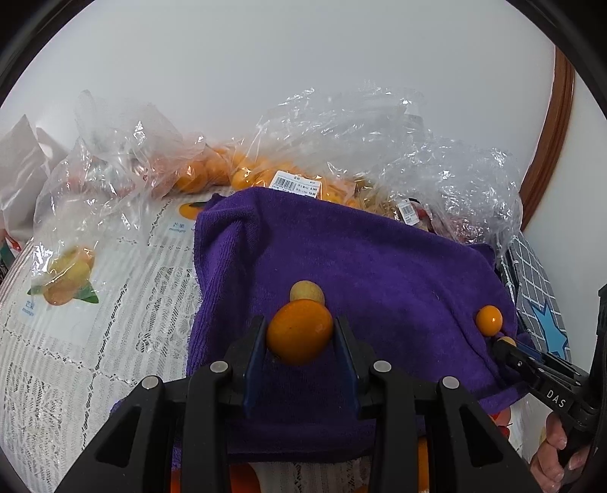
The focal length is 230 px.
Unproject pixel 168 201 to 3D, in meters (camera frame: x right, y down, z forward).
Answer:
(-0.148, -0.069, 0.228)

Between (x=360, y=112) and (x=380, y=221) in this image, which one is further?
(x=360, y=112)

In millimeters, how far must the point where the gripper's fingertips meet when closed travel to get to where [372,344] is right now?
67

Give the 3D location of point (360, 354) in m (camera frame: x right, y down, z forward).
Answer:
(0.025, 0.037, 0.088)

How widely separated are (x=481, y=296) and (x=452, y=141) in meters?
0.23

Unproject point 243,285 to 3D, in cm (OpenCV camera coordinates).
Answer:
(-4.0, 1.6, 16.2)

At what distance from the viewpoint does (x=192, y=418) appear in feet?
0.17

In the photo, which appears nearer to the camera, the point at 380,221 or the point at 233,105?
the point at 380,221

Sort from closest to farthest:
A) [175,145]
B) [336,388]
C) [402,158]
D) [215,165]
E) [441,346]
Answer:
1. [336,388]
2. [441,346]
3. [175,145]
4. [215,165]
5. [402,158]

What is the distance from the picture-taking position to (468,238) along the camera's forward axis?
0.986 ft

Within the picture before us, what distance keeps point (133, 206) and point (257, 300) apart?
15.9cm

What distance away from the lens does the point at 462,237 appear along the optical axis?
304 mm

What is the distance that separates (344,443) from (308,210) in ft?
0.66

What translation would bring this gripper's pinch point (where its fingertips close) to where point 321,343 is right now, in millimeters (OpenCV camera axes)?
(11, 4, -22)

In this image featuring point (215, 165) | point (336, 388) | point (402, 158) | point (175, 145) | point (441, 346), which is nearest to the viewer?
point (336, 388)

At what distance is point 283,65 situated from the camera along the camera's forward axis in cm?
25.0

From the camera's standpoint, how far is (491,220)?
0.28 m

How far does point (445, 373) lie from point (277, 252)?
7.25 inches

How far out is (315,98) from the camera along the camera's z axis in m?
0.26

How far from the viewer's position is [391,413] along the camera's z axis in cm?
5.6

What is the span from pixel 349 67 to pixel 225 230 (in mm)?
320

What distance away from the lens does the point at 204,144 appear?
245 mm

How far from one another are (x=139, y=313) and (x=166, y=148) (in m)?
0.18

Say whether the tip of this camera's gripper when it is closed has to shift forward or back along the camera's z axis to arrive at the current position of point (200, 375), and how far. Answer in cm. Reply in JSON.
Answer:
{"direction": "back", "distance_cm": 6.0}

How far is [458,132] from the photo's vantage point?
0.33m

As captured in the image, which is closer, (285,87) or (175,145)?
(175,145)

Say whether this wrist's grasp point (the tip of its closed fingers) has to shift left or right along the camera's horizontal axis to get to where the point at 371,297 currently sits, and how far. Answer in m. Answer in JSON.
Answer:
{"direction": "right", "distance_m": 0.063}
